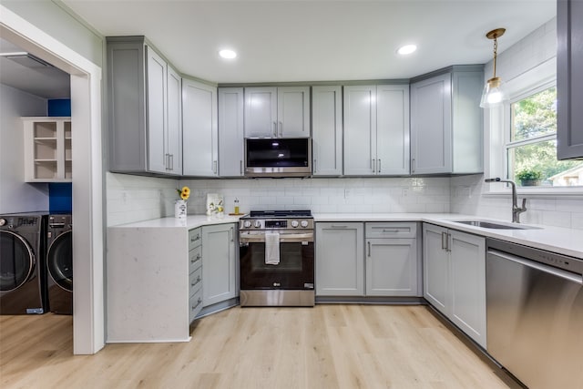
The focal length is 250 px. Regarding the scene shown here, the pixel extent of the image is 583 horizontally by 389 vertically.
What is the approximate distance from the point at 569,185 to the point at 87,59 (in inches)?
147

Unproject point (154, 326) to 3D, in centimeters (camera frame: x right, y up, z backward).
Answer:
(-111, -107, -205)

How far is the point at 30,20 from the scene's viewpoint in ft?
4.88

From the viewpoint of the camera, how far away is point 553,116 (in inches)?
81.0

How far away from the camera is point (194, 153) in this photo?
2.80m

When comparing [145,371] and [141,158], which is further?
[141,158]

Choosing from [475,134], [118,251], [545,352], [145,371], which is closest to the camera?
[545,352]

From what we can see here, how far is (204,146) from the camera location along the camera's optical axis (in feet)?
9.43

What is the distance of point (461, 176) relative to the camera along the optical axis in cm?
299

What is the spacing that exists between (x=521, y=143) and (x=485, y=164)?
339mm

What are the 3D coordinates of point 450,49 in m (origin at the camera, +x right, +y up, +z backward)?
(1.43, 1.30, -2.28)

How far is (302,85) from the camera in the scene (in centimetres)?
294

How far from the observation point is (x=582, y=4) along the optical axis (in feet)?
4.11

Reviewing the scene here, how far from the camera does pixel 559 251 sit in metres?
1.23

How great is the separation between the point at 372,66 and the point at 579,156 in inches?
72.4

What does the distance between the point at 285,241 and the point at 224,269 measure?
679 mm

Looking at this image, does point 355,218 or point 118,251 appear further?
point 355,218

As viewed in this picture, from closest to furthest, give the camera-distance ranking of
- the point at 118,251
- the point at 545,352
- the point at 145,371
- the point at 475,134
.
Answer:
the point at 545,352 < the point at 145,371 < the point at 118,251 < the point at 475,134

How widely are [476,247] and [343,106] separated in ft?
6.39

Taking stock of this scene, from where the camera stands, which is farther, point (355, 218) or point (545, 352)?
point (355, 218)

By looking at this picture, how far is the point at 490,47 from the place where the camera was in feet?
7.45

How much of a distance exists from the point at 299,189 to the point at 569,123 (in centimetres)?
239

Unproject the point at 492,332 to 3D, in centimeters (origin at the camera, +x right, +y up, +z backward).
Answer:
(133, -92, -168)
